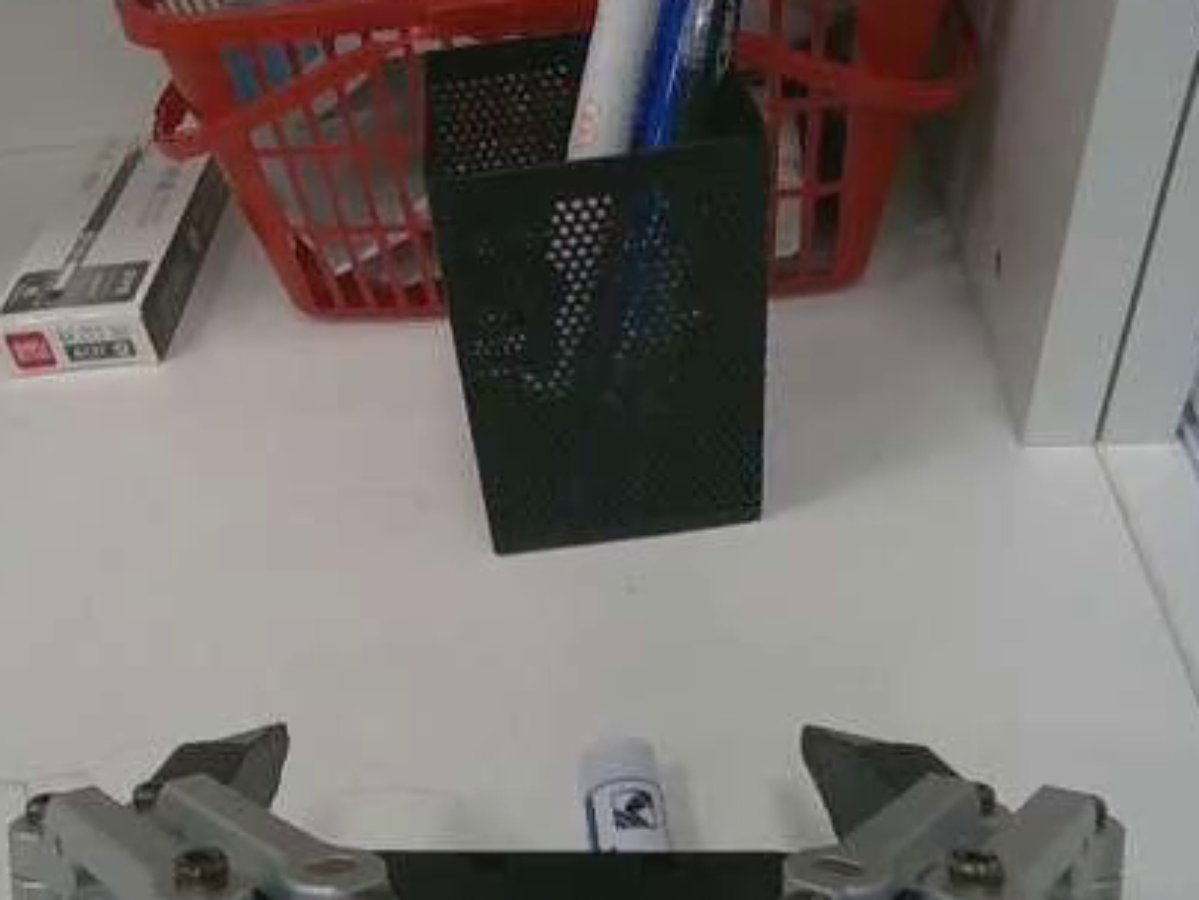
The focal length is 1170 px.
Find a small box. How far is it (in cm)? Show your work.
Location: (113, 256)
Opposite edges: (60, 241), (187, 305)
Size in the image = sqrt((187 - 60)^2 + (305 - 241)^2) = 142 px
Physical size: about 5.4 cm
Distance from the camera = focal length * physical size / size in the image = 1170 * 5.4 / 142 = 44.5 cm
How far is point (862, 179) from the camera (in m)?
0.341
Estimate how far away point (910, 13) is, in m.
0.302
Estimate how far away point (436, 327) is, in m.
0.394
